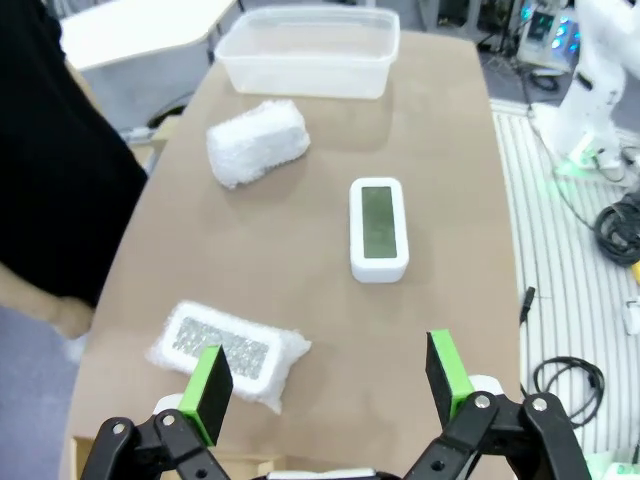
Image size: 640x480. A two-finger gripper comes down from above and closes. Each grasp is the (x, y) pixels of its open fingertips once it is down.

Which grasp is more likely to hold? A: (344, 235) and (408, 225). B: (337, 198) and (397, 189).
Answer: A

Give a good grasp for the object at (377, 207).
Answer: [[343, 232], [409, 232]]

